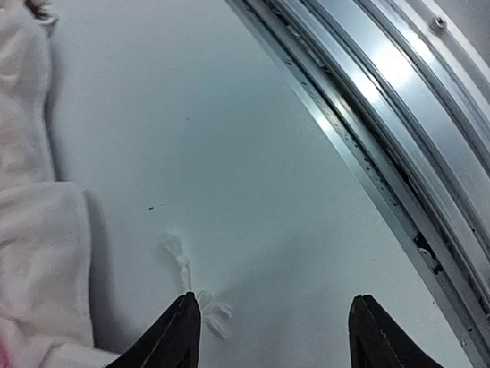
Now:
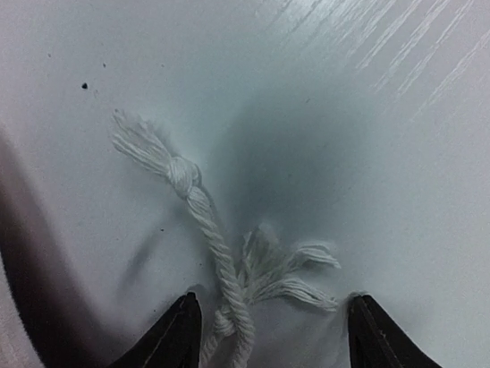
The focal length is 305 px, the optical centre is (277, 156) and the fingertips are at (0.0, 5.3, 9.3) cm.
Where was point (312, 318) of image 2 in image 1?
[216, 338]
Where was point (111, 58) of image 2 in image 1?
[166, 199]
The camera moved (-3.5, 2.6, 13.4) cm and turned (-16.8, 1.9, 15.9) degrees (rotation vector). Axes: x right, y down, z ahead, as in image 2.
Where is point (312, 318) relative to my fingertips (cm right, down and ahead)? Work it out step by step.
Same point in image 1: (216, 338)
Lens distortion: too large to triangulate
Estimated depth ≈ 9.9 cm
Right of the camera ≈ 1.3 cm
Down from the camera ≈ 5.9 cm
Offset = (right, down, depth) - fingertips = (1.3, 5.9, 9.9) - (0.0, 5.3, 9.3) = (1.3, 0.6, 0.6) cm
Between the fingers? yes
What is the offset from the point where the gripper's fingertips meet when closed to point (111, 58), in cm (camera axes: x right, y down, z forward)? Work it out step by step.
Same point in image 1: (166, 199)
Lens distortion: too large to triangulate
Estimated depth ≈ 8.1 cm
Right of the camera ≈ -5.1 cm
Down from the camera ≈ -3.0 cm
Offset = (right, down, depth) - fingertips = (-5.1, -3.0, 8.1) - (0.0, 5.3, 9.3) = (-5.1, -8.3, -1.2) cm
Between the fingers? no
